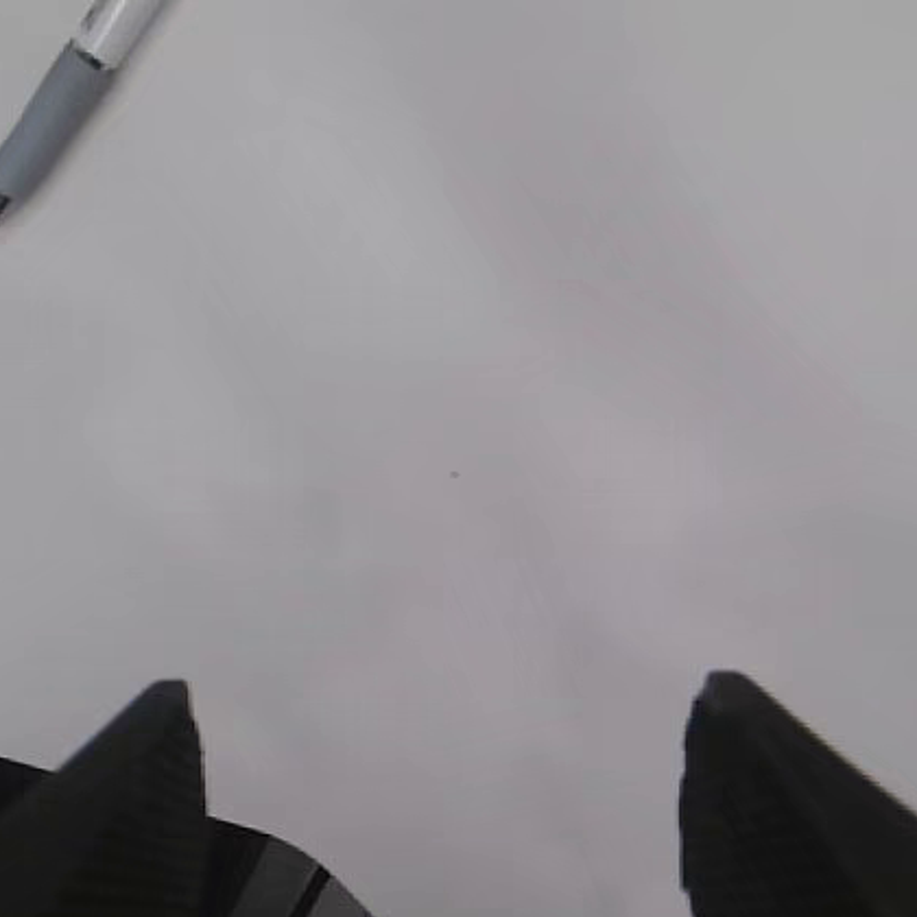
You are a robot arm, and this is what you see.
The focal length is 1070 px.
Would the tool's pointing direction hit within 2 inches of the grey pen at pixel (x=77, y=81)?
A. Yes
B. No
B. No
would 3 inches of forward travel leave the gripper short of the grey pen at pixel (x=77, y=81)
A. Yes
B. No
A. Yes
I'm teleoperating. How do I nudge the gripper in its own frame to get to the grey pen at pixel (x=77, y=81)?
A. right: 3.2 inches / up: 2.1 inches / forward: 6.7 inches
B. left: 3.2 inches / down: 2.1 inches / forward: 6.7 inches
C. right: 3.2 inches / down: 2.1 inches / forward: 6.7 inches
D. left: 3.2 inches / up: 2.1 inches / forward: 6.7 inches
D. left: 3.2 inches / up: 2.1 inches / forward: 6.7 inches
